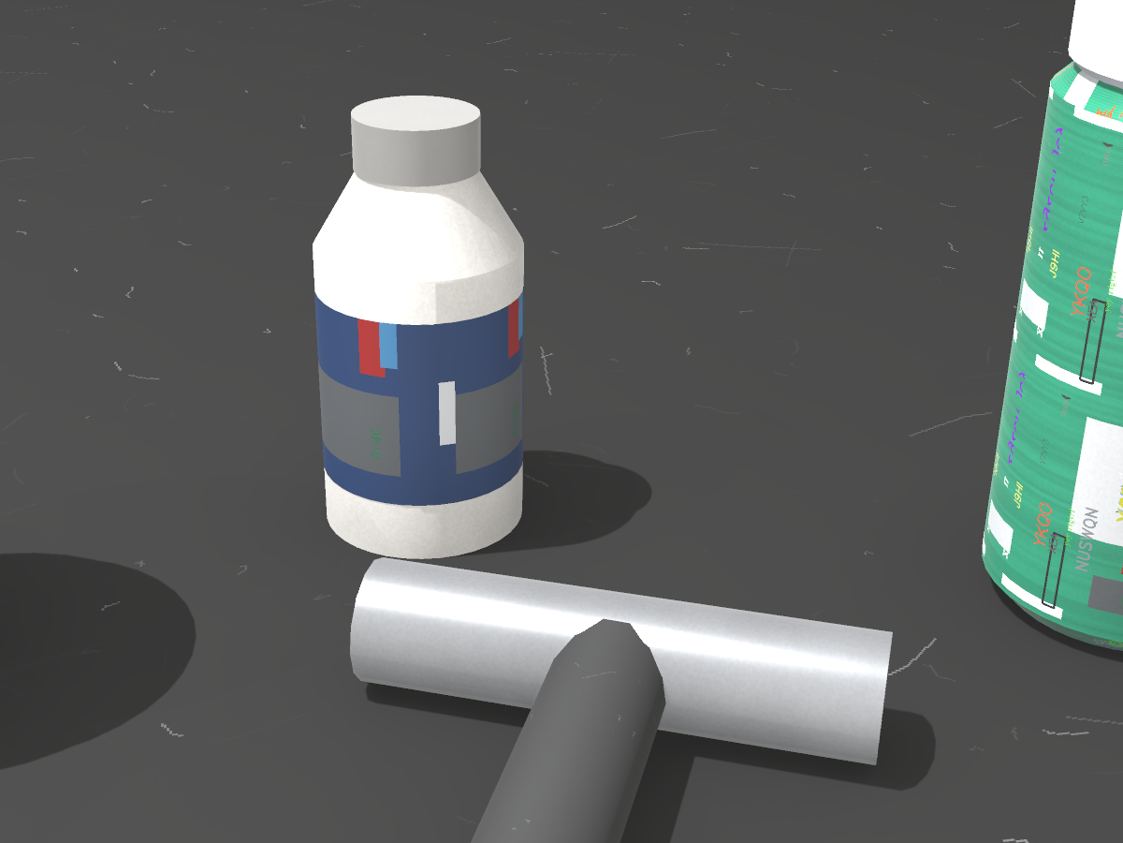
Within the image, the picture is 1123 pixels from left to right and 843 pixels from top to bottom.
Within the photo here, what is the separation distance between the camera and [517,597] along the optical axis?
0.34m

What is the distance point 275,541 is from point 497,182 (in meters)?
0.29

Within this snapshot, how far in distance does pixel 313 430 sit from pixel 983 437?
19.1 cm

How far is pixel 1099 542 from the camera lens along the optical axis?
0.36 metres

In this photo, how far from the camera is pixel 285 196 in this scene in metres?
0.66

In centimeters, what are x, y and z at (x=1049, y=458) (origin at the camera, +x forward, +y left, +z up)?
(36.5, -10.7, -0.8)

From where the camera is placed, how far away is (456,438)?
1.299ft

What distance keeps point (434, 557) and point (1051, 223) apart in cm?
16.5

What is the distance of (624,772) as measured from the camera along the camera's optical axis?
0.997 feet

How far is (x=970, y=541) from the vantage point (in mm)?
420

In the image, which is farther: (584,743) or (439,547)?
(439,547)

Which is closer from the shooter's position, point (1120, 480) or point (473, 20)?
point (1120, 480)

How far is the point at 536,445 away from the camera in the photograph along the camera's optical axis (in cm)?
46.5

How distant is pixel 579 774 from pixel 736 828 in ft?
0.14

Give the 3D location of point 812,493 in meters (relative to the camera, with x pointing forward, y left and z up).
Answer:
(0.442, -0.067, -0.019)

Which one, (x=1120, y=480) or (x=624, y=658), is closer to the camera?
(x=624, y=658)

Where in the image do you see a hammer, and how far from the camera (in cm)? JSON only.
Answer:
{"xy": [612, 683], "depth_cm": 32.0}

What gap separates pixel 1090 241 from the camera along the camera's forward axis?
0.34 metres
